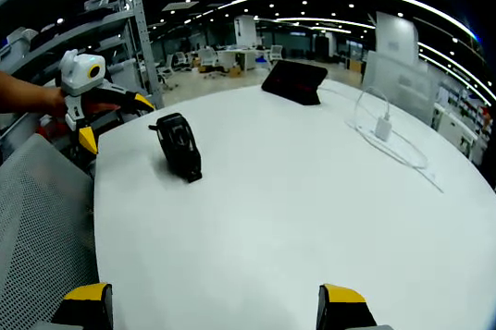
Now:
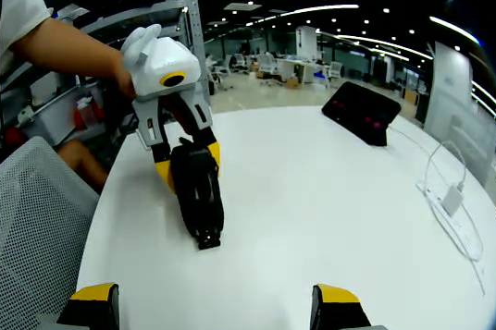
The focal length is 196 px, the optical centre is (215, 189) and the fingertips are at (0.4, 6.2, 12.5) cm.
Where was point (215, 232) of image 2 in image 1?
[198, 169]
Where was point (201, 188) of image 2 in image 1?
[183, 136]
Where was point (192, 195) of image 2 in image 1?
[179, 143]
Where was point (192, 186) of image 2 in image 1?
[178, 139]
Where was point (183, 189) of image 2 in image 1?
[172, 142]
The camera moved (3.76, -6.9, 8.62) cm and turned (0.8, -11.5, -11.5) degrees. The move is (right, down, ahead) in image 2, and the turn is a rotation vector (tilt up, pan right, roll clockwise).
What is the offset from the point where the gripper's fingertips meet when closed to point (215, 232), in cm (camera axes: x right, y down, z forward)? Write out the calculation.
Match in image 1: (198, 169)
Lens distortion: small
Corrected for the turn = (198, 169) rotated by (-0.8, 11.5, 11.5) degrees = (241, 173)
Disparity in y = 173 - 232 = -59 px
Pixels from centre = 173 - 189 = -16 px
Depth = (focal length * move down - pixels from centre * move ahead) / disparity = (196 * (-6.9) - (-16) * 8.62) / (-59) = (-1352.4 - (-137.92)) / (-59) = -1214.48 / (-59) = 20.6 cm
Right of the camera = (x - centre x) * depth / focal length = (215 - 215) * 20.6 / 196 = 0.0 cm
Down from the camera = (y - centre y) * depth / focal length = (232 - 189) * 20.6 / 196 = 4.5 cm
Offset = (right, down, depth) - fingertips = (0.0, 4.5, 20.6) - (0.4, 6.2, 12.5) = (-0.4, -1.7, 8.1) cm
Between the fingers? no
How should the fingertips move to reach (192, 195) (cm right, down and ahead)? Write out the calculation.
Match in image 1: (179, 143)
Lens distortion: small
Corrected for the turn = (179, 143) rotated by (-0.8, 11.5, 11.5) degrees = (228, 144)
Disparity in y = 144 - 195 = -51 px
Pixels from centre = 144 - 189 = -45 px
Depth = (focal length * move down - pixels from centre * move ahead) / disparity = (196 * (-6.9) - (-45) * 8.62) / (-51) = (-1352.4 - (-387.9)) / (-51) = -964.5 / (-51) = 18.9 cm
Right of the camera = (x - centre x) * depth / focal length = (192 - 215) * 18.9 / 196 = -2.2 cm
Down from the camera = (y - centre y) * depth / focal length = (195 - 189) * 18.9 / 196 = 0.6 cm
Offset = (right, down, depth) - fingertips = (-2.2, 0.6, 18.9) - (0.4, 6.2, 12.5) = (-2.6, -5.6, 6.4) cm
Between the fingers? no
